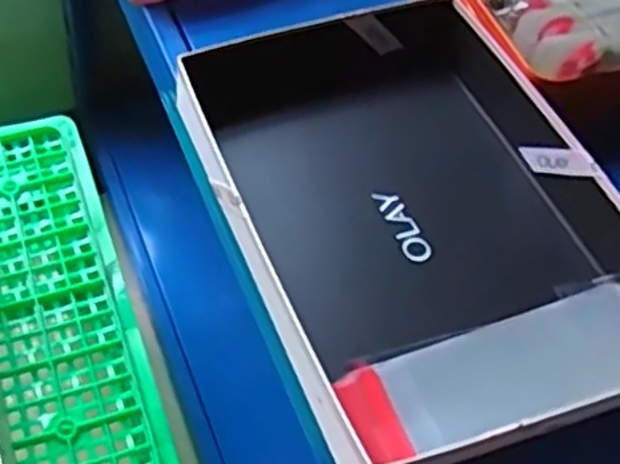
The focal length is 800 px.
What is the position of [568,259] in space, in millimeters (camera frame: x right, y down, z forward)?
(160, 18, 553)

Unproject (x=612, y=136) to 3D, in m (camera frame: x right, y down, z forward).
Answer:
(0.202, -0.066, 0.600)

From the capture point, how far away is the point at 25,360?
71.3 cm

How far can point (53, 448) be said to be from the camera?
0.682 metres

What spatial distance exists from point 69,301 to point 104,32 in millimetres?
577

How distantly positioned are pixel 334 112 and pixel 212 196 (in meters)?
0.122

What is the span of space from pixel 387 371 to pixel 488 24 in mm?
272

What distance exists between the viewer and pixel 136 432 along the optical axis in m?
0.691

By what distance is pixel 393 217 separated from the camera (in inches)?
21.60

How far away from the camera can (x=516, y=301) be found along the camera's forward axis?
1.744 feet

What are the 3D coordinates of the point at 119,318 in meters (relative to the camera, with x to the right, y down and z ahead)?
(-0.185, 0.084, 0.749)

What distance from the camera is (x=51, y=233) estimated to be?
0.794 metres

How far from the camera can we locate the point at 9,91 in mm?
1269

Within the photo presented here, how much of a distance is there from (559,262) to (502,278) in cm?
3.9

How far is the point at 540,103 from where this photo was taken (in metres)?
0.578

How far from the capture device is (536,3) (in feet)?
1.967
